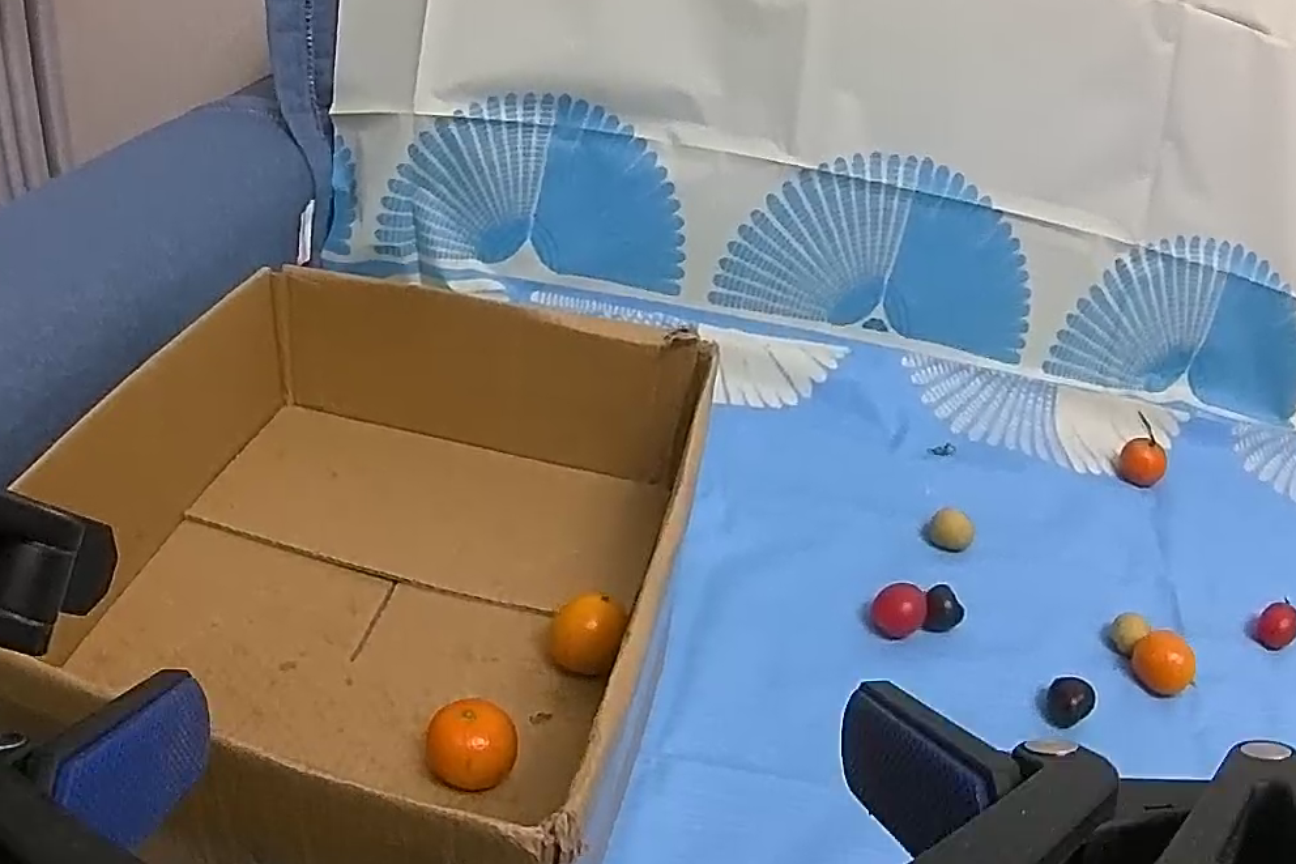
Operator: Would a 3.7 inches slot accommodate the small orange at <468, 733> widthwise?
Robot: Yes
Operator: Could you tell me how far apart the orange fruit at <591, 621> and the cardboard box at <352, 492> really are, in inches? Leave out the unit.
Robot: 7.4
